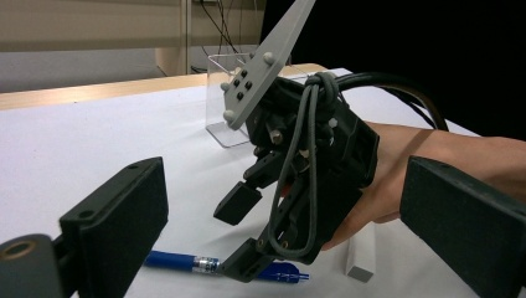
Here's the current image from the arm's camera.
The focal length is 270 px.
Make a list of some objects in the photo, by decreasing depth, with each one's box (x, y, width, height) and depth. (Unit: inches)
1. clear acrylic stand: [206, 53, 45, 95], 12.1 in
2. white rectangular block: [346, 222, 30, 61], 9.1 in

